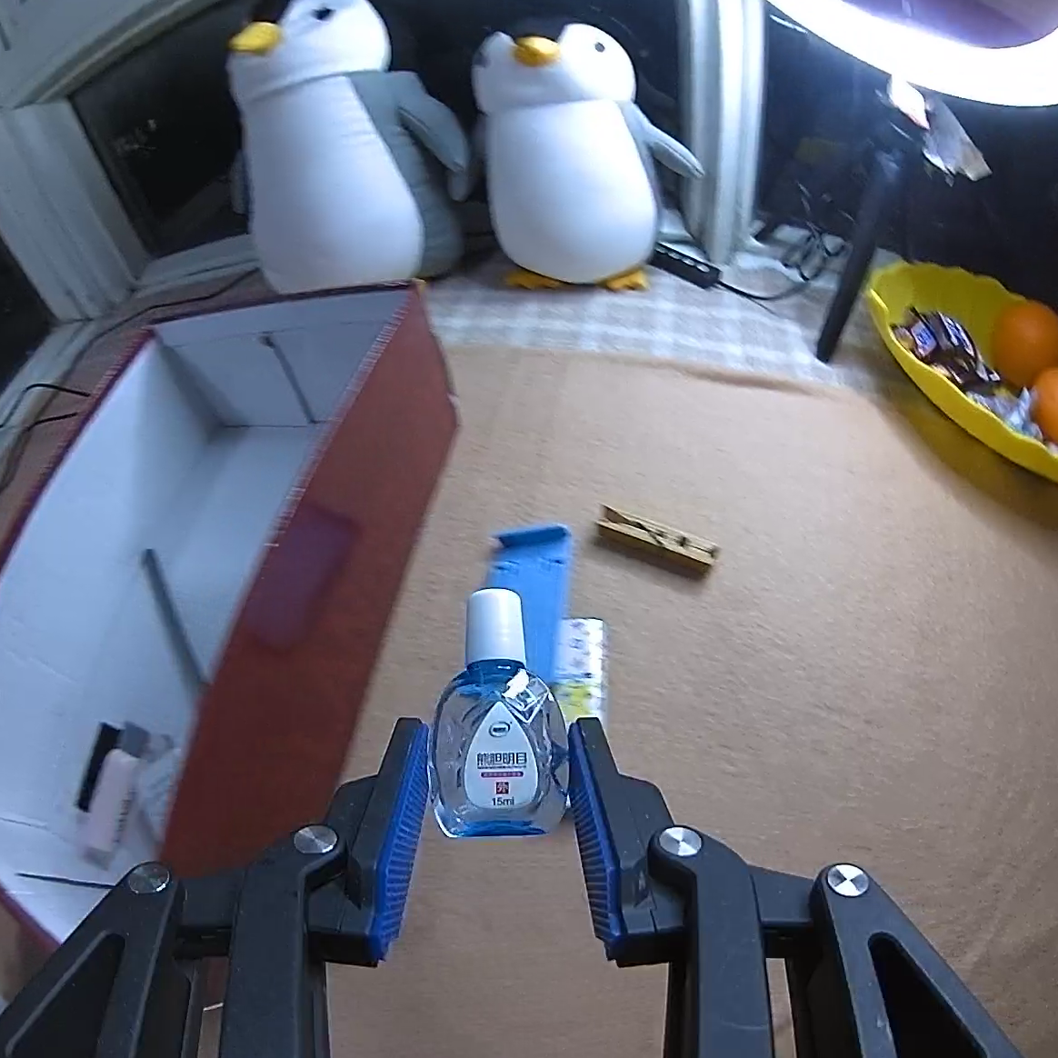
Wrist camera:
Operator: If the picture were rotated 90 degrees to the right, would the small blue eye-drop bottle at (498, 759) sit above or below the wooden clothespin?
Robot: above
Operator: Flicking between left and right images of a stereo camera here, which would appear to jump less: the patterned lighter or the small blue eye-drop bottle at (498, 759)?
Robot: the patterned lighter
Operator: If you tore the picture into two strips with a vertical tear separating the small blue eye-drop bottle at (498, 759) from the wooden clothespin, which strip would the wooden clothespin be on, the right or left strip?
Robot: right
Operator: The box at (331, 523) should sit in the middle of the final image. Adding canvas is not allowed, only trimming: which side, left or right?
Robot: right
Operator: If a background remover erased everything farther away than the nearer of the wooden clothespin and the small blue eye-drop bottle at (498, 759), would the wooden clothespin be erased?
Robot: yes
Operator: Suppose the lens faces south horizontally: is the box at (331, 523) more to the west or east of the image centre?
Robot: east
